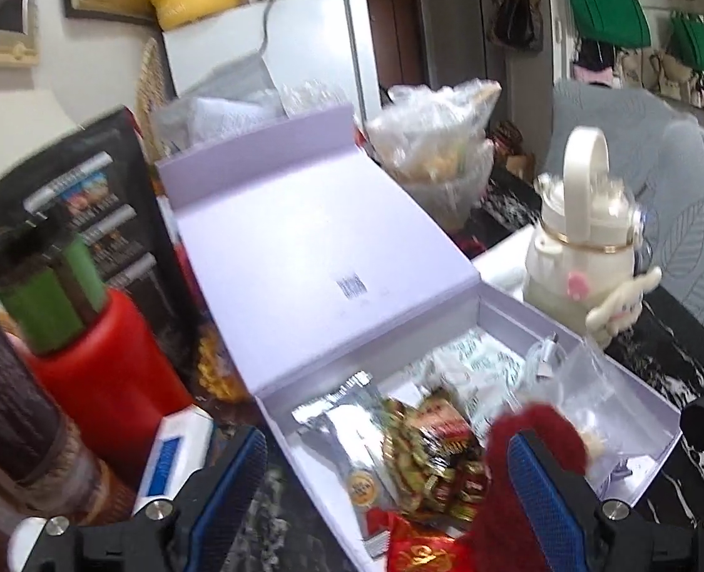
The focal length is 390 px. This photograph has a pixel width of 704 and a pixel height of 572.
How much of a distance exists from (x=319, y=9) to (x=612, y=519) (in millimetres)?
1041

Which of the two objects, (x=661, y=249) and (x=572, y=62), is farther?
(x=572, y=62)

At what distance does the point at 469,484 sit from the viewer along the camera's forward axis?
198 millimetres

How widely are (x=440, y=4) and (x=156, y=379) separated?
3.705 m

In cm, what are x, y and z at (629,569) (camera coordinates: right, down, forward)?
(5.3, 5.3, 4.3)

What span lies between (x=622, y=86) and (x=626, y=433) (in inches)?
81.12

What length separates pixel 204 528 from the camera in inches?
2.71

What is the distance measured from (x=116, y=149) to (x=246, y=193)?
14.6 centimetres

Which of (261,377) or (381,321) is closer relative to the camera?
(261,377)

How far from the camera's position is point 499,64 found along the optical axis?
2.396m

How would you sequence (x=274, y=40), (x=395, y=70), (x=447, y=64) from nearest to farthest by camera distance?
(x=274, y=40) → (x=447, y=64) → (x=395, y=70)

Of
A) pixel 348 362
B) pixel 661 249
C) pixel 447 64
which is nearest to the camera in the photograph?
pixel 348 362

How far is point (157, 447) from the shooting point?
216mm

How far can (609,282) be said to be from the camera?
9.59 inches

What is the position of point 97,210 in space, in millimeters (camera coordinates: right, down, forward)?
(-218, -70, 272)

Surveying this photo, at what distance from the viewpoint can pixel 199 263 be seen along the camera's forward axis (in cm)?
32.8

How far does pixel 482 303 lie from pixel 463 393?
12.1cm

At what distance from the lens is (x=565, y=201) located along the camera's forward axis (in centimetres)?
23.3

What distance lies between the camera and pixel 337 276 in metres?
0.325

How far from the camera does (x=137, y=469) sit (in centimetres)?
22.3

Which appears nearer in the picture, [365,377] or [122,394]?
[122,394]

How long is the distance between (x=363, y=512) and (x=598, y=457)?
0.152 meters

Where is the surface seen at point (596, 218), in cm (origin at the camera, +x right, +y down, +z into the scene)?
(17.3, -5.3, 23.2)
